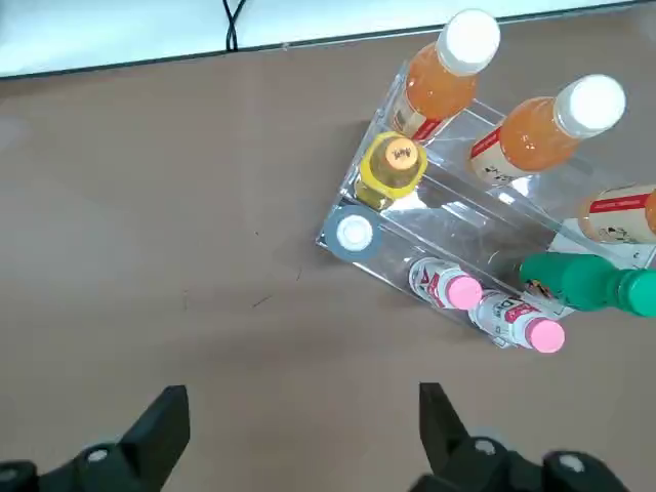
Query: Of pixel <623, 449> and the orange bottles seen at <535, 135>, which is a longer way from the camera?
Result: Pixel <623, 449>.
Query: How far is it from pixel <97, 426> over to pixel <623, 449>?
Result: 875 mm.
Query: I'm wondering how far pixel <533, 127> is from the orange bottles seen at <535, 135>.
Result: 7 mm.
